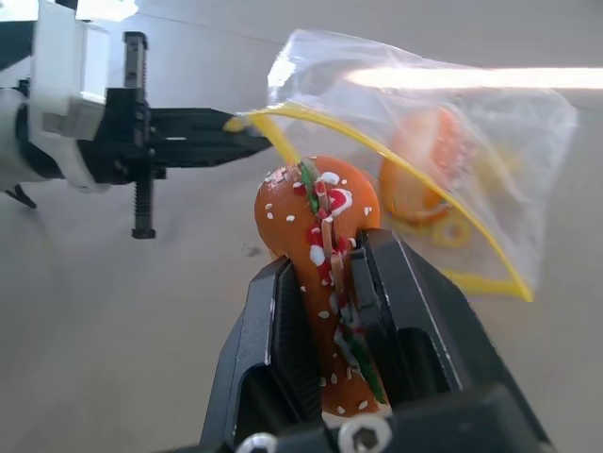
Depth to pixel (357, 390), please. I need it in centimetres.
Roughly 8.0 centimetres.
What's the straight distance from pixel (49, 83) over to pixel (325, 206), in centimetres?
Just about 12.4 centimetres.
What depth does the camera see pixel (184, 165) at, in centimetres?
22.1 centimetres from the camera.
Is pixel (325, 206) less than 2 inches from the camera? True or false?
False.
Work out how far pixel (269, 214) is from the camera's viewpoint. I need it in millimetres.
Maybe 93 millimetres.
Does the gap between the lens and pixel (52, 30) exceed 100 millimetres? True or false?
True.
